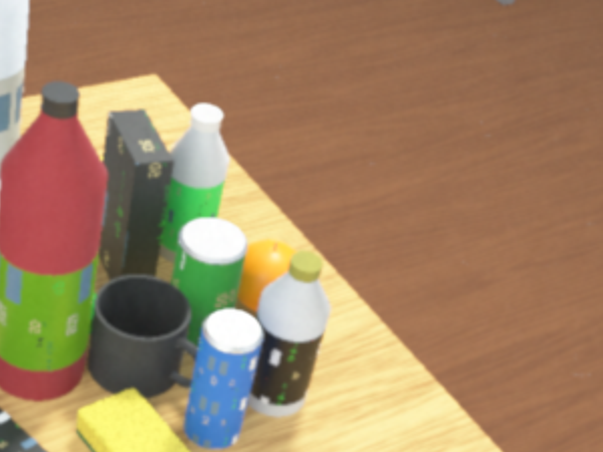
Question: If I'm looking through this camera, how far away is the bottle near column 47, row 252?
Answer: 3.6 feet

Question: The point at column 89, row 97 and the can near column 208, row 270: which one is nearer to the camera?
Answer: the can near column 208, row 270

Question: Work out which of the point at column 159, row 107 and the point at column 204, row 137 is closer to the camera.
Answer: the point at column 204, row 137

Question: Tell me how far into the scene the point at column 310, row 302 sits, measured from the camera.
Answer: 3.8 feet

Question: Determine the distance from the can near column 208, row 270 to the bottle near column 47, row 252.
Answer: 0.6 feet

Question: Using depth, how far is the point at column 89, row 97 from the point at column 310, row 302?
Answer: 1.8 feet

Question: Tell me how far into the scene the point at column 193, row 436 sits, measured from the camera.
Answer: 3.9 feet

